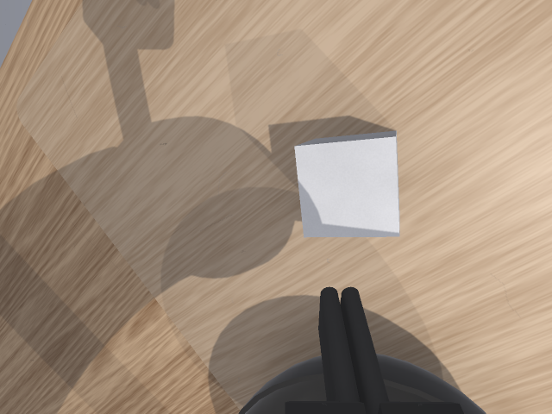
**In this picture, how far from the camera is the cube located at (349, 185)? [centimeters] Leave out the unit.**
16.7

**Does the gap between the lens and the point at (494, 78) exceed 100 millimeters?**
yes

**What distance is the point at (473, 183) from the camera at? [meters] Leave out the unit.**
0.192

